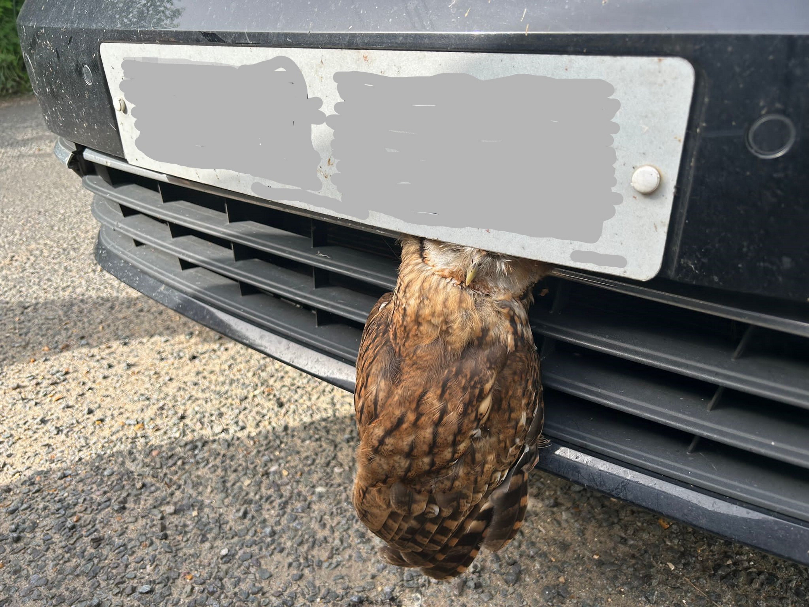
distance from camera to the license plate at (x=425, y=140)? 780mm
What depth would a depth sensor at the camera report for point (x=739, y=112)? 658mm
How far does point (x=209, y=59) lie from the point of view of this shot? 895mm
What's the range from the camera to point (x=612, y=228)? 731mm
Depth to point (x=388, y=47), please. 773mm
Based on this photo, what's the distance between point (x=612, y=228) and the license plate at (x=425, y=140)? 178mm
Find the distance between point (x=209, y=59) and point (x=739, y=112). 509mm
